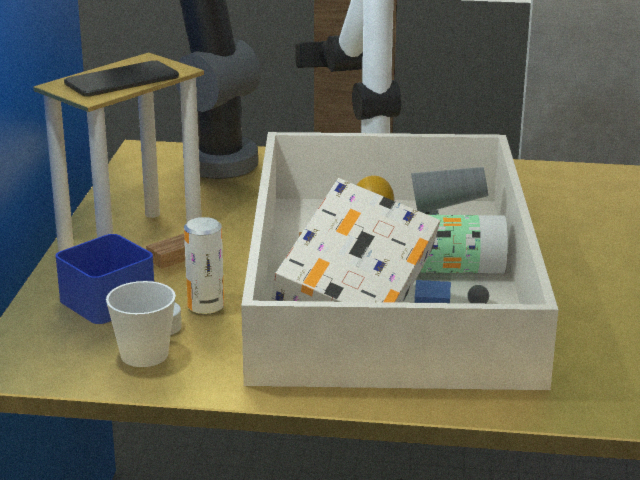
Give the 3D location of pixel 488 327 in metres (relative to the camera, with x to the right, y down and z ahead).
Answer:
(0.214, 0.111, 1.624)

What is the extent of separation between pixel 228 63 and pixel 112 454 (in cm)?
99.8

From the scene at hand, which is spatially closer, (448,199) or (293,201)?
(448,199)

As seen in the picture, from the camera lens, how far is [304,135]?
2143 mm

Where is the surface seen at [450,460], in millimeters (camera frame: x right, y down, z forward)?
(291, 492, 2851)

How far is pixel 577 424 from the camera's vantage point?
1594mm

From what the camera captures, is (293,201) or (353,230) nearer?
(353,230)

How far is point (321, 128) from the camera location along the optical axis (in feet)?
14.666

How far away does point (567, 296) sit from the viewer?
1.892 meters

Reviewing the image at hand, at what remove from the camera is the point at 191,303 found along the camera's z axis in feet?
6.016

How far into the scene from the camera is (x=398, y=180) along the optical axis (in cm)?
217.5

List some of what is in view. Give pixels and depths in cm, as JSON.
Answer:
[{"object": "bin", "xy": [96, 263], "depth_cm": 190.3}, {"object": "can", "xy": [204, 265], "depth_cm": 179.8}]

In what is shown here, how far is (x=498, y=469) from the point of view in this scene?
2.822 meters

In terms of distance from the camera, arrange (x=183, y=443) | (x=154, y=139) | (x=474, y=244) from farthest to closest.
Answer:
(x=183, y=443) → (x=154, y=139) → (x=474, y=244)

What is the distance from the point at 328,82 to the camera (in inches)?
172.93

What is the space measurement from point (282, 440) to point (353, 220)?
1261 mm

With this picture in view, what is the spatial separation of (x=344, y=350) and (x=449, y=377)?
142 millimetres

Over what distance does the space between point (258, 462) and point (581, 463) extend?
719 millimetres
